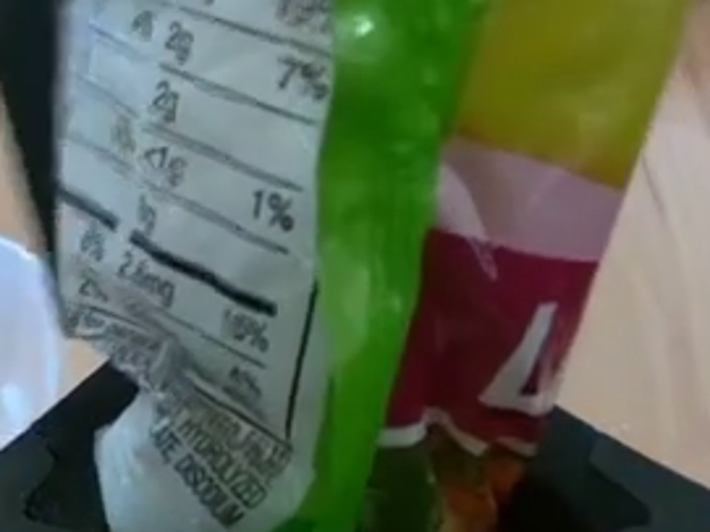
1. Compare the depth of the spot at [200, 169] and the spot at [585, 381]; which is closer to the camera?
spot at [200, 169]
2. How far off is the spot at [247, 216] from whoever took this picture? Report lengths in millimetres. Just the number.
60
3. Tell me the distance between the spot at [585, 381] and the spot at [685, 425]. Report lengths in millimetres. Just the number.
28
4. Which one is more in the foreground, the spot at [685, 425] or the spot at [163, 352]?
spot at [163, 352]
